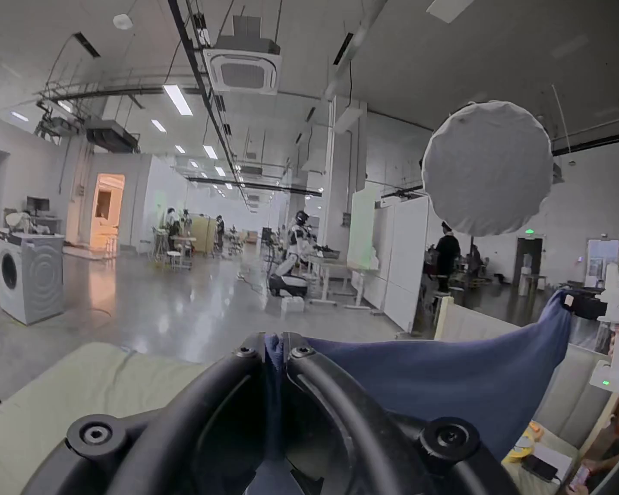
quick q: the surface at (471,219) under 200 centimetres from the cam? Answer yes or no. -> yes
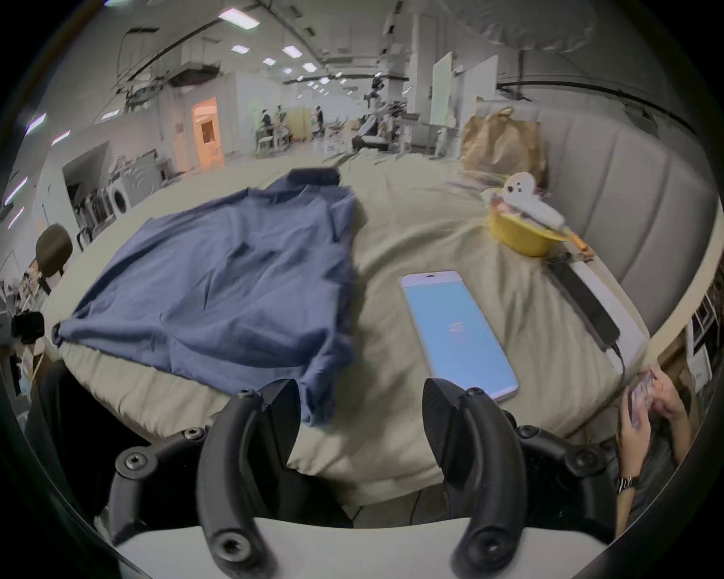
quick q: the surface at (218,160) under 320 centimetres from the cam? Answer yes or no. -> no
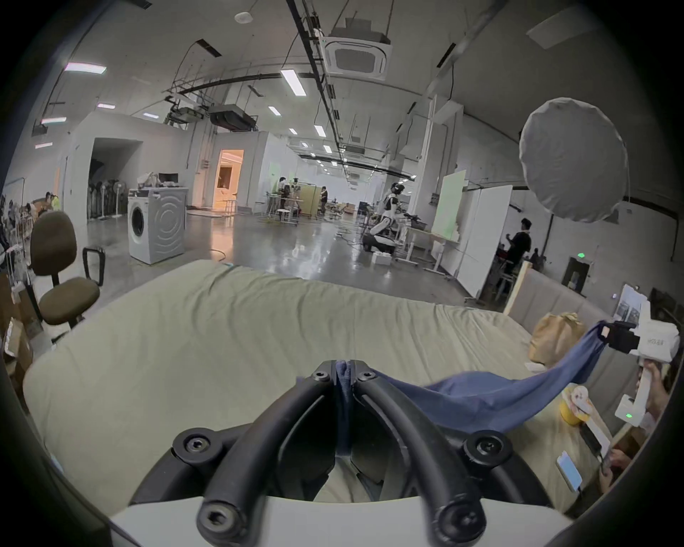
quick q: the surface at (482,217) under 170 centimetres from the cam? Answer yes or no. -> no
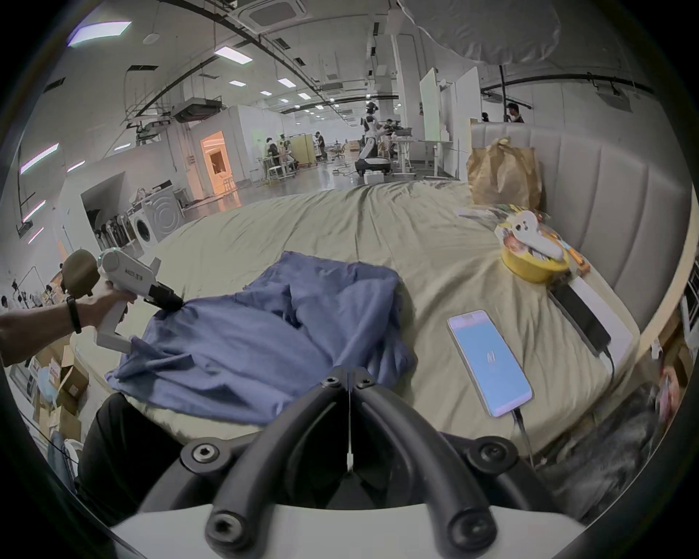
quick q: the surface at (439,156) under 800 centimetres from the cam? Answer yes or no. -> yes
